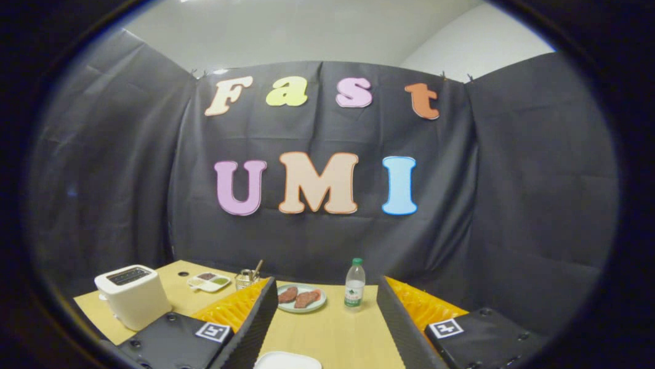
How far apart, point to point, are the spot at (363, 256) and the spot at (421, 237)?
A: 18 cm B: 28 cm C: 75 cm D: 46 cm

B

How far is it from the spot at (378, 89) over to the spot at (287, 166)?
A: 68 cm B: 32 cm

A

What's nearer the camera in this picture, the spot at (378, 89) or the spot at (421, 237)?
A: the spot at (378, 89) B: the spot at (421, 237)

B

